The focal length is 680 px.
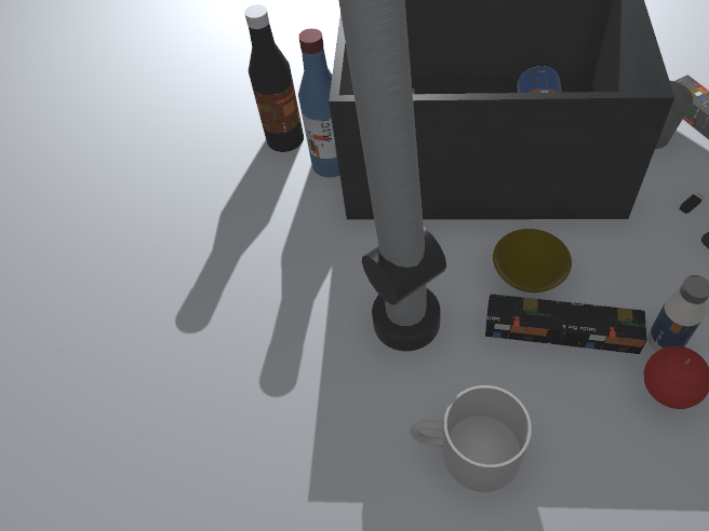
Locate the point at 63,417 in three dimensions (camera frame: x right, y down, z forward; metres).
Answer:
(-0.352, 0.184, 0.837)

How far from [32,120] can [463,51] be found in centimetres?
72.8

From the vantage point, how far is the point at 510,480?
2.406 feet

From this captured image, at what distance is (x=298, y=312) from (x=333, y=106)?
27.1 centimetres

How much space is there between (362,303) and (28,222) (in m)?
0.526

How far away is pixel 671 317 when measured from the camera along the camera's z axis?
0.756 meters

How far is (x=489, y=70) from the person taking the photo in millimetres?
1097

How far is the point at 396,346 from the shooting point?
838mm

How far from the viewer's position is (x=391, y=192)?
2.107 ft

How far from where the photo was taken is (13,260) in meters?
0.988

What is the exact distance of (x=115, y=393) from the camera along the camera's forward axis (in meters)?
0.849

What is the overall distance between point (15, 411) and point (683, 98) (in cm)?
100.1

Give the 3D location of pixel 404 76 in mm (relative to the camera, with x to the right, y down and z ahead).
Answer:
(42, -156, 553)

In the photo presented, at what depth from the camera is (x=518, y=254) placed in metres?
0.911

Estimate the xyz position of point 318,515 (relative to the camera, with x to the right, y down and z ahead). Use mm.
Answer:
(-39, 273, 739)

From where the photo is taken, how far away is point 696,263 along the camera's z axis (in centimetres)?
88.3

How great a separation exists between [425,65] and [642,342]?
1.862 feet
